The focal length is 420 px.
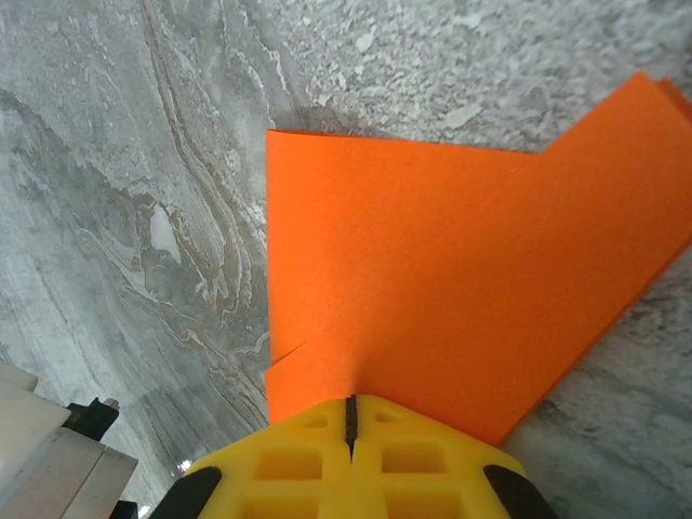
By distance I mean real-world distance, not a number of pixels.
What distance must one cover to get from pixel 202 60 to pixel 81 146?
0.108 metres

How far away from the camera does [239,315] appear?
0.403 feet

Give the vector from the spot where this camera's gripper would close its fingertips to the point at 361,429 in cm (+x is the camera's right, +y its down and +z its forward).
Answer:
(0.1, -0.6, -1.9)

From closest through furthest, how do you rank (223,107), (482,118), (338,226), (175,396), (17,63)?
1. (482,118)
2. (338,226)
3. (223,107)
4. (175,396)
5. (17,63)

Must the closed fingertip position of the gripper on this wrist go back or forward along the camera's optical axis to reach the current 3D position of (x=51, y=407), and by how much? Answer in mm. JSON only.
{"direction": "forward", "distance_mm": 19}

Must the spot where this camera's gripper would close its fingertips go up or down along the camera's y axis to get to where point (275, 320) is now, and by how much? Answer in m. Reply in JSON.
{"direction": "up", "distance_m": 0.020}

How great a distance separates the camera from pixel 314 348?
0.324 feet

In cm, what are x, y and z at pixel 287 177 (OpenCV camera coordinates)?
(-1.3, -1.8, 9.3)

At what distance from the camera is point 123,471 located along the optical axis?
10.8 cm

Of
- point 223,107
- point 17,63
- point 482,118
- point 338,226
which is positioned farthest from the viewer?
point 17,63

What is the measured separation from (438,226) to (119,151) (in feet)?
0.442

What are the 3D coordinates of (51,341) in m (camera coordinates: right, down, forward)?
(-0.232, 0.064, 0.327)

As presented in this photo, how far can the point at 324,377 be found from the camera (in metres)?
0.098

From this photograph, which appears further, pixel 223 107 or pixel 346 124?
pixel 223 107

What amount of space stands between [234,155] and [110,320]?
0.148 metres

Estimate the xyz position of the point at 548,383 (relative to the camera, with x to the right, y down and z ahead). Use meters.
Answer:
(0.030, 0.018, 0.062)

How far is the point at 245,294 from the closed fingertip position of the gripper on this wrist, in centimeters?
4.6

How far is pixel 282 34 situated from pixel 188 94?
0.042 metres

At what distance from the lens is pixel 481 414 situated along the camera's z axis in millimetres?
71

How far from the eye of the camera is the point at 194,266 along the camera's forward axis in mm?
135

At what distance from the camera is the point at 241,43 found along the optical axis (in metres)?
0.095

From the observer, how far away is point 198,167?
119 millimetres

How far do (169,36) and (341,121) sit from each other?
0.068m

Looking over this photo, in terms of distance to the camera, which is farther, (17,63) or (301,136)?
(17,63)

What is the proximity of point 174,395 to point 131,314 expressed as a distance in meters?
0.042

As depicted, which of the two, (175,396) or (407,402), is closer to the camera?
(407,402)

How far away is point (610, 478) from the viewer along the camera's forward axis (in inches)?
2.42
